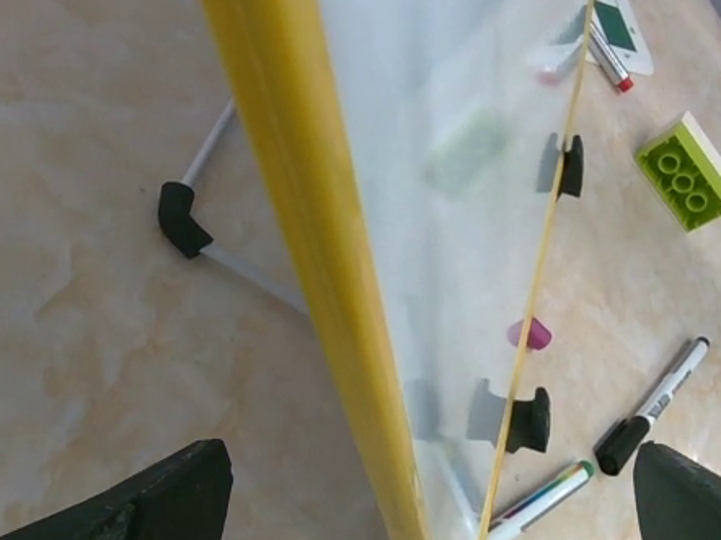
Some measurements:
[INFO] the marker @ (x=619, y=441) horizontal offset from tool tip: 9.4 centimeters to the right.
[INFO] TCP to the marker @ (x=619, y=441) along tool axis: 11.4 centimeters.
